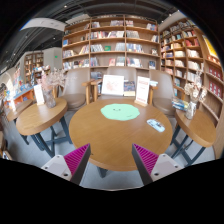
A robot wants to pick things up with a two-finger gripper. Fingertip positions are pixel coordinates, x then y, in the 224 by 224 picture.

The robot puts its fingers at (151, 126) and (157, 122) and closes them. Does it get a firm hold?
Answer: Yes

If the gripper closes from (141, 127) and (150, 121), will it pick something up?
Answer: No

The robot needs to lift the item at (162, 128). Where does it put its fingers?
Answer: [[152, 128], [161, 123]]

